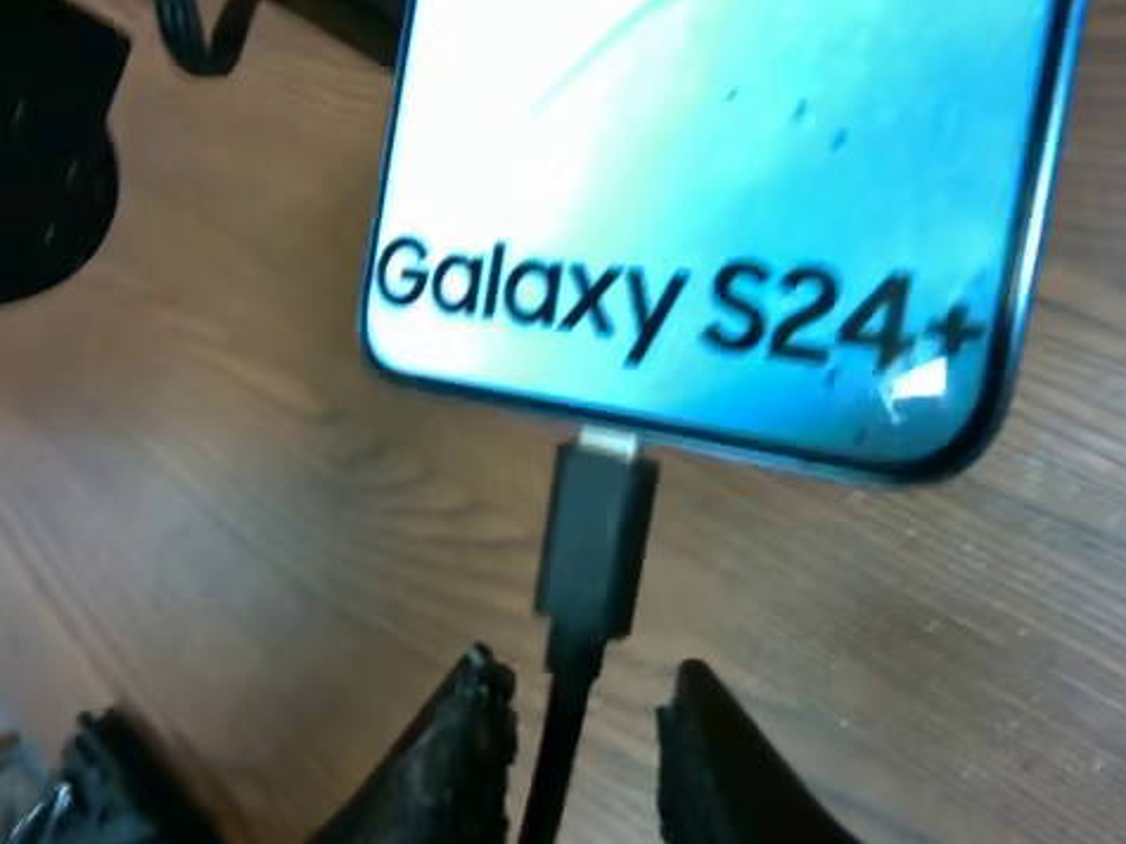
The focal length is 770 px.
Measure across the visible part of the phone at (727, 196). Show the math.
Actual span ~ 7.2 cm
Edge pixels: (387, 142), (1038, 246)
Apparent span = sqrt((1038 - 387)**2 + (246 - 142)**2) = 659 px
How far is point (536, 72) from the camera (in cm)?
8.5
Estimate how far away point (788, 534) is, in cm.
26.4
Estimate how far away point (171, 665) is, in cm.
40.0
